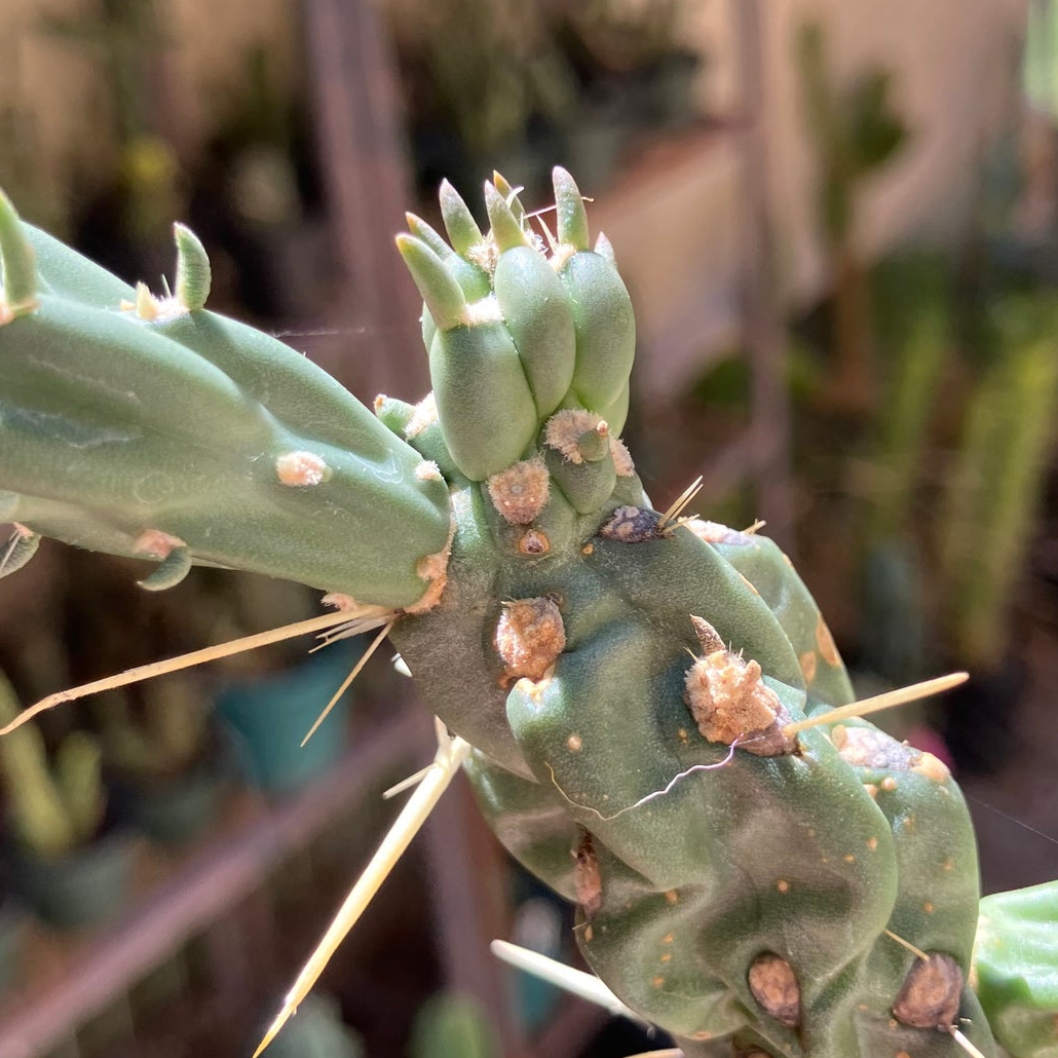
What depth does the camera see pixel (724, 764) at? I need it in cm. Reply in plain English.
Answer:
Pixel (724, 764) has a depth from the camera of 77 cm.
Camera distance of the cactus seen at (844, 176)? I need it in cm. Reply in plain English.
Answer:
Along the camera's viewing axis, the cactus seen at (844, 176) is 218 cm out.
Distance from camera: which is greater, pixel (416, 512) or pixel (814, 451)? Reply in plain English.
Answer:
In terms of distance to the camera, between pixel (416, 512) and pixel (814, 451) the larger belongs to pixel (814, 451).
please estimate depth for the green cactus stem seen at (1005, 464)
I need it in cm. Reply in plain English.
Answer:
From the viewpoint of this photo, the green cactus stem seen at (1005, 464) is 199 cm away.
